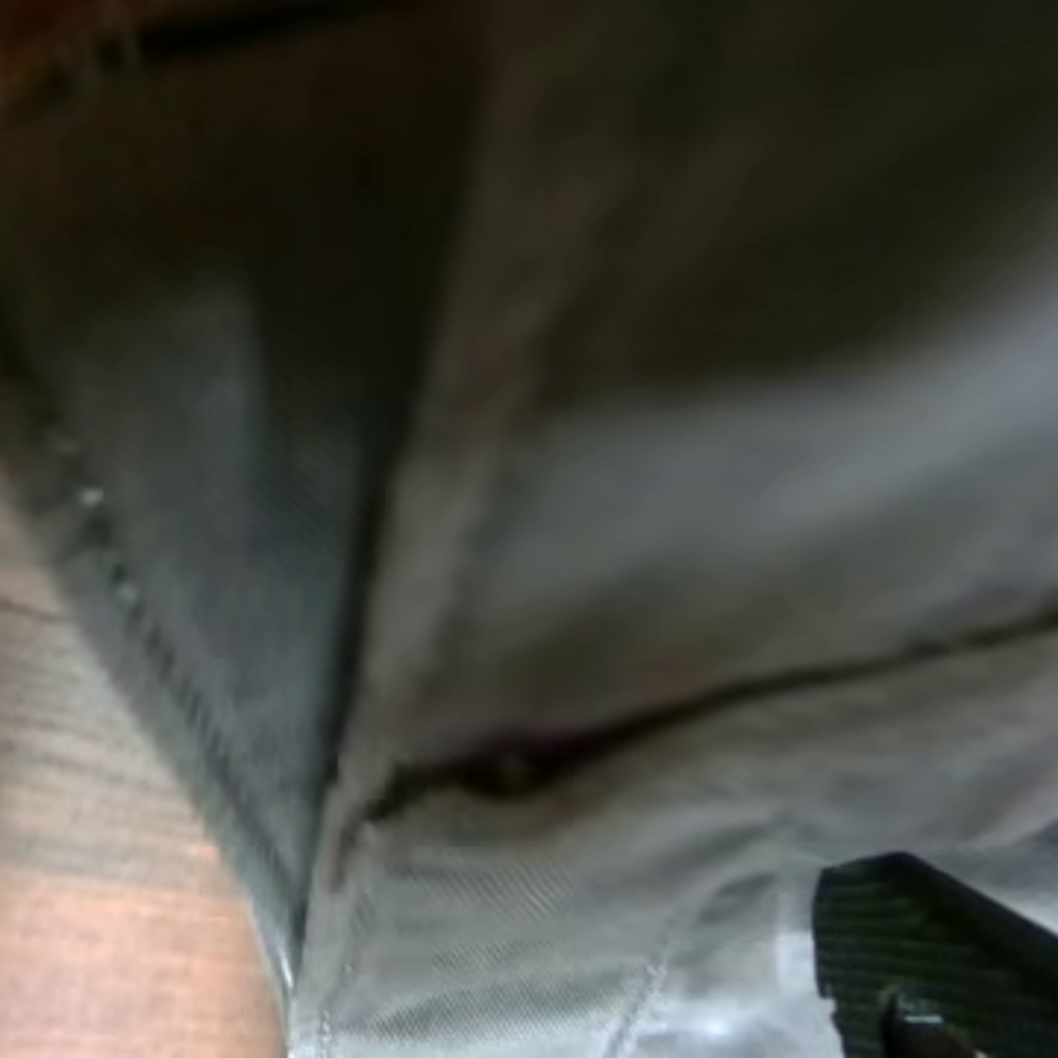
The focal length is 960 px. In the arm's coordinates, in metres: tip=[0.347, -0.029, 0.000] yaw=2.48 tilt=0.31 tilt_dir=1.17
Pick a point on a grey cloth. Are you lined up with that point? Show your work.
Grey cloth: pixel (806, 577)
Where the gripper would land: (372, 784)
Error right in the picture ≈ 0.039 m
Error up in the picture ≈ 0.028 m
Picture right, in the arm's axes = (cos(yaw), sin(yaw)) = (cos(2.48), sin(2.48)) = (-0.789, 0.614)
Picture up, in the arm's axes = (-sin(yaw), cos(yaw)) = (-0.614, -0.789)
Move = error right × picture right + error up × picture up = 0.039 × (-0.789, 0.614) + 0.028 × (-0.614, -0.789) = (-0.048, 0.002) m
New position = tip + move = (0.347, -0.029) + (-0.048, 0.002) = (0.299, -0.027) m
Length of the move = √((-0.048)² + 0.002²) = 0.048 m
Lined up (within 0.02 m)? 0.048 ≥ 0.02, so no
